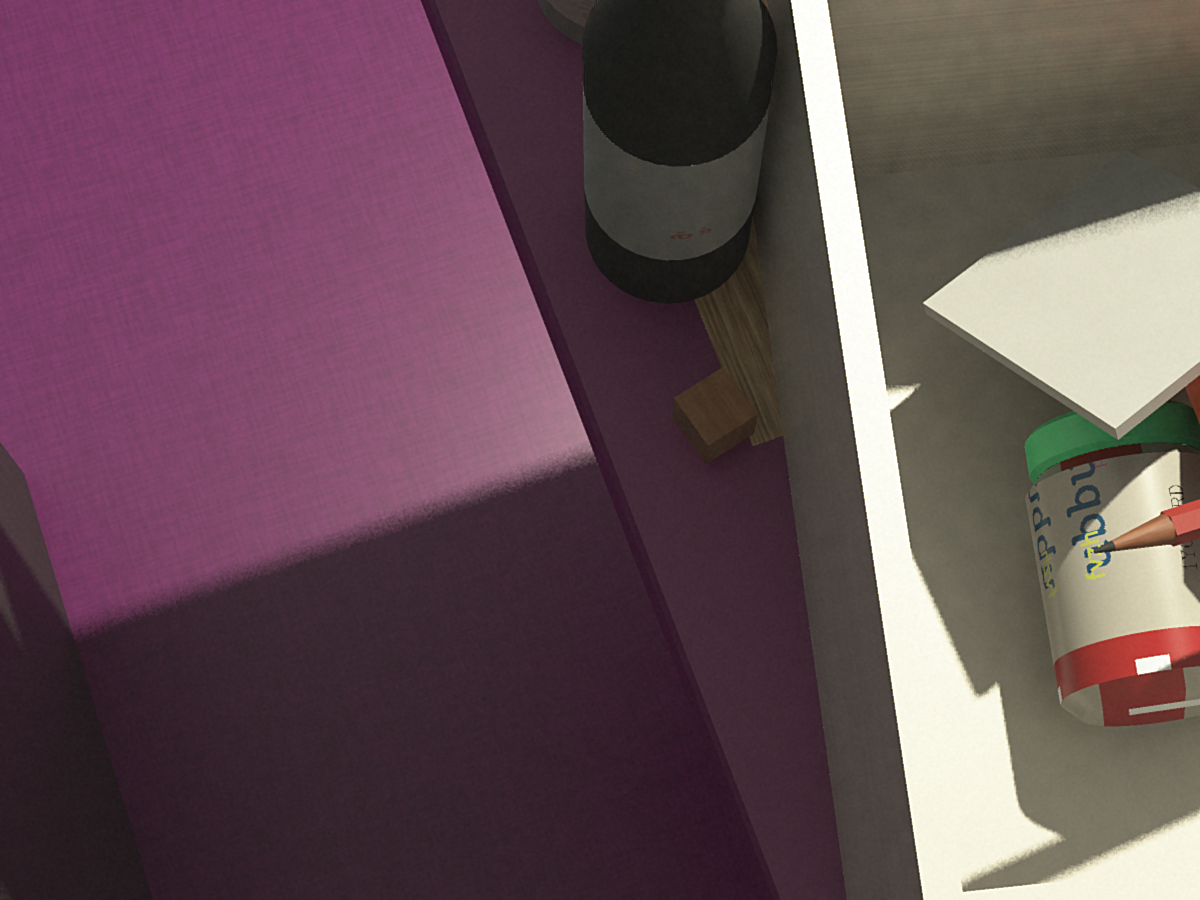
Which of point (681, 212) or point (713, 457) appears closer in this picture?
point (681, 212)

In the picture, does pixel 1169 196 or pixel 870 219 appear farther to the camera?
pixel 870 219

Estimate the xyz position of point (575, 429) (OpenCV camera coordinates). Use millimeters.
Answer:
(-17, -14, 1626)

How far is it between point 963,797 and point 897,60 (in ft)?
0.81

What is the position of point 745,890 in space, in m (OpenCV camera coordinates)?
(0.094, 0.284, 1.527)

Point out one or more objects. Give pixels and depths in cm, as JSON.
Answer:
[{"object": "cube", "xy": [714, 415], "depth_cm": 81.5}, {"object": "jar", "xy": [1124, 596], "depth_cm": 75.0}]

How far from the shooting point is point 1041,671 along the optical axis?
80.5 centimetres

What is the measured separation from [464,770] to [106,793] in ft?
0.76

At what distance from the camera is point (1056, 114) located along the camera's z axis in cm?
83.0

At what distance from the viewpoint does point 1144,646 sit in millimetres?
744

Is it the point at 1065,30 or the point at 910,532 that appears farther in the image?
the point at 910,532

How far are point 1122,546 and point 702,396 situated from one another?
186 millimetres

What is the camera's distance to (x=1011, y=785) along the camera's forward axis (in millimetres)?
793

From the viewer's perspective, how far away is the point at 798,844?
79.0 cm

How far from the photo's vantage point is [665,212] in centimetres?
77.5

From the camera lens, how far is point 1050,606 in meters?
0.77

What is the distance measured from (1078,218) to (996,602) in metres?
0.13

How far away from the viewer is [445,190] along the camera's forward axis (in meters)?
1.68
